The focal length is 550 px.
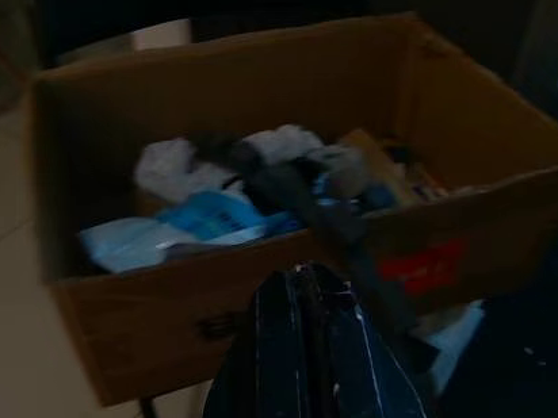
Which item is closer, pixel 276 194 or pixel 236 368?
pixel 236 368

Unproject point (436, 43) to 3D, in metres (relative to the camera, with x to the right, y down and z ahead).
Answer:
(0.181, -0.190, 0.647)

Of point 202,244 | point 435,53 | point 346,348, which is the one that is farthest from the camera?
point 435,53

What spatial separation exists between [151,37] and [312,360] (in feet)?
2.324

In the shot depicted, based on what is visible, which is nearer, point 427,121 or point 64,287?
point 64,287

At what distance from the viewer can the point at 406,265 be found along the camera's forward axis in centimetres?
46.6

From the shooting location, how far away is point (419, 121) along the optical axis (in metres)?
0.715

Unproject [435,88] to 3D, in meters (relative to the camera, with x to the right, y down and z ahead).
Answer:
(0.185, -0.143, 0.667)

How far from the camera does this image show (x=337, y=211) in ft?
1.276

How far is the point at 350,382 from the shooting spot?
0.233ft

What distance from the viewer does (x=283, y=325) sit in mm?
83

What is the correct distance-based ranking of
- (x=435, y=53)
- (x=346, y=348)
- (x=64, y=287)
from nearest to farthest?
(x=346, y=348) → (x=64, y=287) → (x=435, y=53)

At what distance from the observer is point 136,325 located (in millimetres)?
400

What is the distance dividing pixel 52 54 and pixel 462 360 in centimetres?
78.1

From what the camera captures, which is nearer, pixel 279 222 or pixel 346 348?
pixel 346 348

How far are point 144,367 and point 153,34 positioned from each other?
45.3 centimetres

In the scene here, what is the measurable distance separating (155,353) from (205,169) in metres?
0.211

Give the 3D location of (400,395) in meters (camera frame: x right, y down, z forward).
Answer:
(0.016, 0.024, 0.072)

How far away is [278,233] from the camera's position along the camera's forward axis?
0.456 metres

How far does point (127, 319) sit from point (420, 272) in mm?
247

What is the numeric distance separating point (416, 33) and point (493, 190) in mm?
306

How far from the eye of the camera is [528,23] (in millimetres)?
700

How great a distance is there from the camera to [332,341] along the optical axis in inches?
3.06
